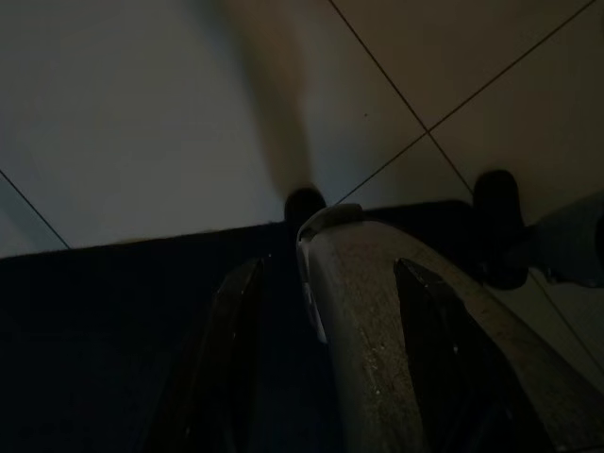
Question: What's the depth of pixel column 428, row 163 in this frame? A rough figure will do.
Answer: 58 cm.

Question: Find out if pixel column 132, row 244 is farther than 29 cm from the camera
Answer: Yes.

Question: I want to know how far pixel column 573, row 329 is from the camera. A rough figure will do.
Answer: 61 cm.

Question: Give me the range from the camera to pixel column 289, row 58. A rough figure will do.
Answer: 54 cm.

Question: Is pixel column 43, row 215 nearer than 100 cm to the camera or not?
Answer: Yes.

